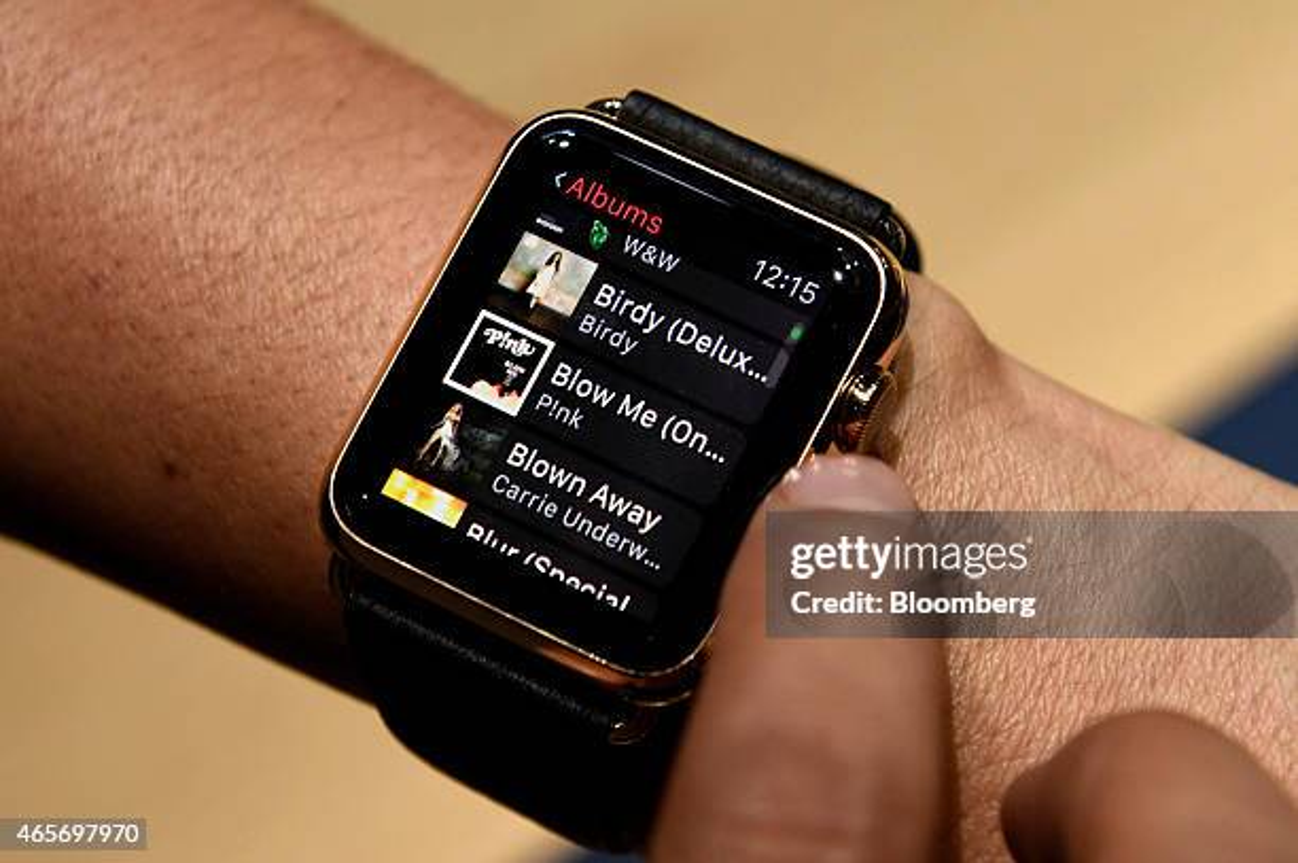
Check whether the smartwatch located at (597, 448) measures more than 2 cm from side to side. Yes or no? yes
